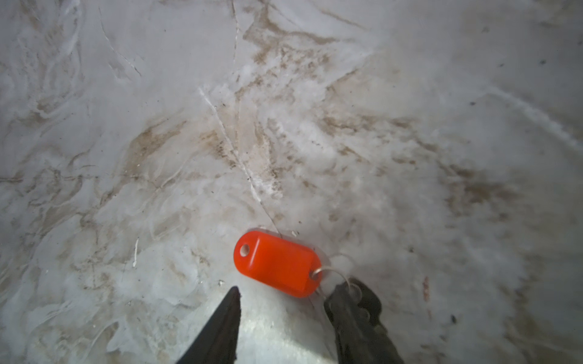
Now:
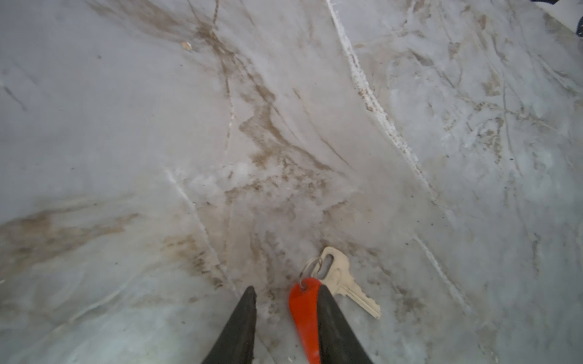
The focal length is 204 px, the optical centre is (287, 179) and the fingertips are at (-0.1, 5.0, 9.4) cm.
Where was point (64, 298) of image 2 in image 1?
[158, 174]
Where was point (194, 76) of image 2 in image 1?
[211, 12]
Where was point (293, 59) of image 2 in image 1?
out of view
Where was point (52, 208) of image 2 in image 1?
[152, 125]
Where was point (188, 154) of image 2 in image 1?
[210, 72]
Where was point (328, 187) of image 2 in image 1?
[332, 61]
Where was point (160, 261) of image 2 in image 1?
[198, 150]
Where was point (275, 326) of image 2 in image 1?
[279, 202]
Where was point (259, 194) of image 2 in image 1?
[260, 88]
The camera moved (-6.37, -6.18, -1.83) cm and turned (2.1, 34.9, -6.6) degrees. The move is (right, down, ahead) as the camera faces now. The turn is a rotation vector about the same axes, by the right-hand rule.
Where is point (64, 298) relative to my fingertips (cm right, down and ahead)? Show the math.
Match in image 1: (158, 174)
Lens distortion: small
Corrected for the turn = (158, 174) rotated by (-2.1, -34.9, 6.6) degrees = (-192, 135)
Shift in x = -192 - 64 = -256 px
Pixels from centre = -192 - 287 = -479 px
Depth = (focal length * move right - pixels from centre * move ahead) / shift = (204 * (-6.37) - (-479) * (-1.83)) / (-256) = (-1299.48 - 876.57) / (-256) = -2176.05 / (-256) = 8.5 cm
Right of the camera ~ -9.3 cm
Down from the camera ~ 4.7 cm
From the fingertips = (right, down, depth) - fingertips = (-9.3, 4.7, 8.5) - (-0.1, 5.0, 9.4) = (-9.2, -0.3, -0.9) cm
Between the fingers? no
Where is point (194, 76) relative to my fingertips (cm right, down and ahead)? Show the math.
Match in image 1: (211, 12)
Lens distortion: small
Corrected for the turn = (211, 12) rotated by (-2.1, -34.9, 6.6) degrees = (42, -84)
Shift in y = -84 - 76 = -160 px
Pixels from centre = -84 - 179 = -263 px
Depth = (focal length * move down - pixels from centre * move ahead) / shift = (204 * (-6.18) - (-263) * (-1.83)) / (-160) = (-1260.72 - 481.29) / (-160) = -1742.01 / (-160) = 10.9 cm
Right of the camera ~ -4.9 cm
Down from the camera ~ -5.2 cm
From the fingertips = (right, down, depth) - fingertips = (-4.9, -5.2, 10.9) - (-0.1, 5.0, 9.4) = (-4.8, -10.2, 1.5) cm
Between the fingers? no
